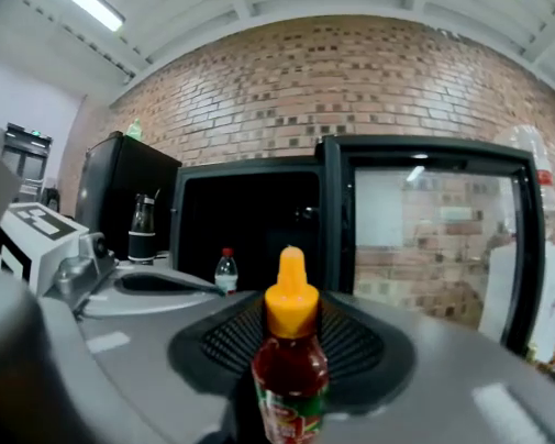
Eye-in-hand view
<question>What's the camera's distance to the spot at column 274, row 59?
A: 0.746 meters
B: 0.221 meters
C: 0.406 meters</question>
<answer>A: 0.746 meters</answer>
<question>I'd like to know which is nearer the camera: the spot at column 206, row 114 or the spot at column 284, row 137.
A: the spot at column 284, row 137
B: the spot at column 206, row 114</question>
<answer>A: the spot at column 284, row 137</answer>
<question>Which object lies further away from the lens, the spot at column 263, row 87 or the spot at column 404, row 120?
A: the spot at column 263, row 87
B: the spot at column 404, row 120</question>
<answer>A: the spot at column 263, row 87</answer>
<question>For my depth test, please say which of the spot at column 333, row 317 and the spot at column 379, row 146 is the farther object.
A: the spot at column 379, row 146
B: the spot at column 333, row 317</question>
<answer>A: the spot at column 379, row 146</answer>
